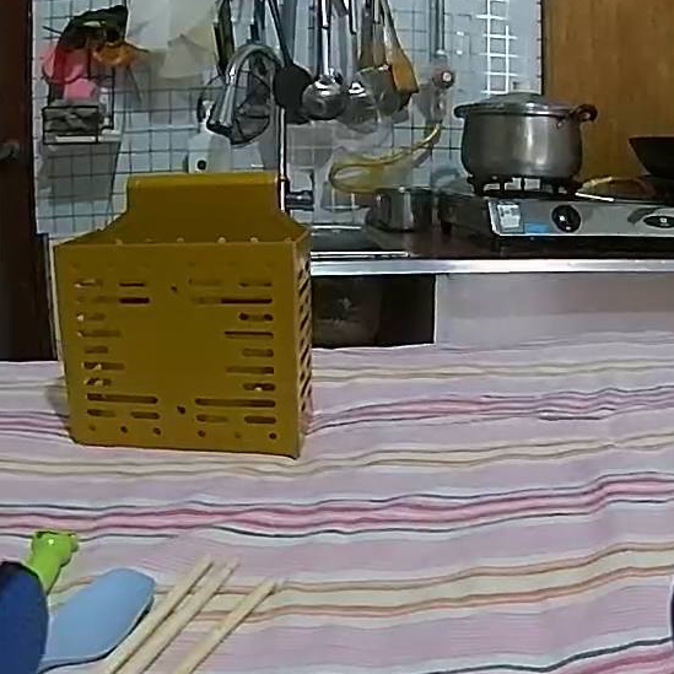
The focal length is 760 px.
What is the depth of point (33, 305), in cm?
171.4
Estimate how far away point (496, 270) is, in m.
1.233
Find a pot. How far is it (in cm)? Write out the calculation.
Location: (512, 135)
Endpoints: (462, 136), (580, 138)
Size in pixels = √((580 - 462)² + (138 - 136)²) = 118 px
Actual size ≈ 23.2 cm
Depth = focal length · actual size / size in pixels = 760 · 23.2 / 118 = 149.4 cm
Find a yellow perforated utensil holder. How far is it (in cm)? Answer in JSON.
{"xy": [184, 307], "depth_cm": 43.9}
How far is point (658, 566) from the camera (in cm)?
30.4
